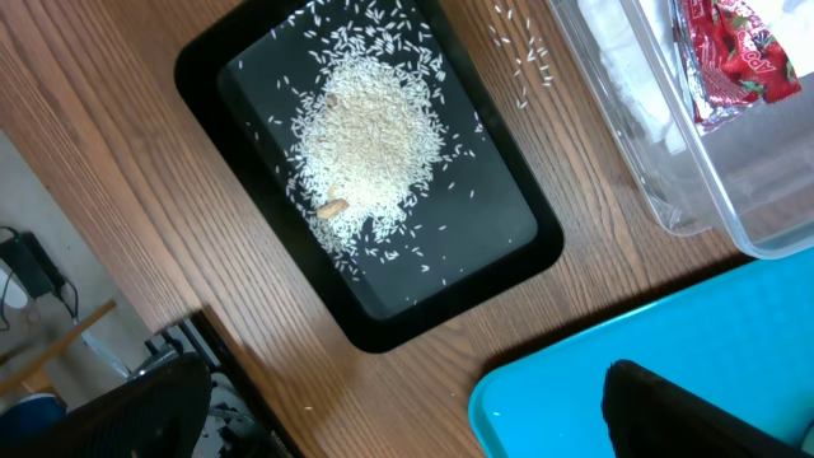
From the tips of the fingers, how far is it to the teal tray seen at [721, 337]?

About 376 millimeters

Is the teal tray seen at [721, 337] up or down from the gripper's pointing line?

Down

